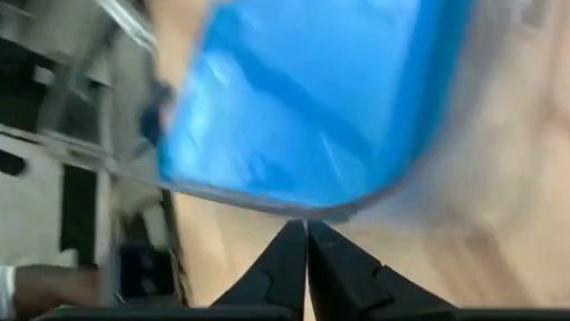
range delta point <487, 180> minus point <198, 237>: -111 mm
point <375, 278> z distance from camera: 69 mm
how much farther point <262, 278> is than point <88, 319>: 34 mm
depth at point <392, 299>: 61 mm
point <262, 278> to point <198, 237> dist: 203 mm
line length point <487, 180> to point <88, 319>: 152 mm
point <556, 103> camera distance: 140 mm
